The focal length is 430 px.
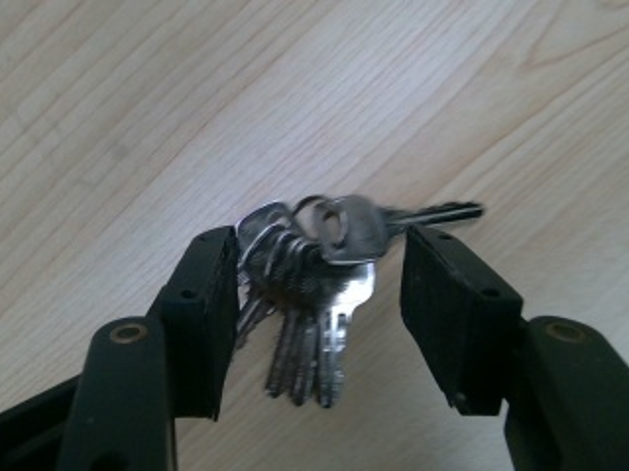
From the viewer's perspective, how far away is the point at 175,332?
7.1 centimetres

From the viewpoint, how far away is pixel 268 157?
0.137 m

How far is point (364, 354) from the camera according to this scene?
0.438ft

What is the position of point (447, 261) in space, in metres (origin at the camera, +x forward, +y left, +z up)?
(0.085, -0.025, -0.005)

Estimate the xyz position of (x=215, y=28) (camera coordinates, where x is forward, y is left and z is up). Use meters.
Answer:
(0.139, 0.033, 0.069)

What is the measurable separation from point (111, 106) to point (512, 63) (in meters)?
0.130

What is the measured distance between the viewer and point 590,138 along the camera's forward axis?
0.136m

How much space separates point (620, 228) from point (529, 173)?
3.1cm

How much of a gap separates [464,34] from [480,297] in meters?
0.101

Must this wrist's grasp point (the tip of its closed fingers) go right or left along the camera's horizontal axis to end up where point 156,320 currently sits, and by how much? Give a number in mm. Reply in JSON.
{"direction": "left", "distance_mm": 26}

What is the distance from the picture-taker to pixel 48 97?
0.453 ft

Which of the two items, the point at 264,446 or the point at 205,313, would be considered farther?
the point at 264,446

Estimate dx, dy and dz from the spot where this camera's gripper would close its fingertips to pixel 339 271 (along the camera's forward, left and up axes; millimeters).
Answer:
(3, -7, -2)

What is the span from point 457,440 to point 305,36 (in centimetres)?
13.5

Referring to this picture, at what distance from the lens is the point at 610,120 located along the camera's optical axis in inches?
5.39

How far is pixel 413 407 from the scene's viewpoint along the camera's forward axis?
5.21 inches

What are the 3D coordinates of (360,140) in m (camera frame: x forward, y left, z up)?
(0.137, -0.014, 0.030)

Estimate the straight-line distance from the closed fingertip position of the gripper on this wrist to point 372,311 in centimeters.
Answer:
3.1

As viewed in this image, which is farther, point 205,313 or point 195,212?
point 195,212

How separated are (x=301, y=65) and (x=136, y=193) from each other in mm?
68

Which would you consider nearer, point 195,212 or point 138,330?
point 138,330

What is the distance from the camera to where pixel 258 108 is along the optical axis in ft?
0.451

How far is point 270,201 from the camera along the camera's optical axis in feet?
0.446

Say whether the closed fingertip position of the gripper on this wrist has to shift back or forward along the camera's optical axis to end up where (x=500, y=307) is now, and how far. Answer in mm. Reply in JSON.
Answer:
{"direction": "back", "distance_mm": 41}
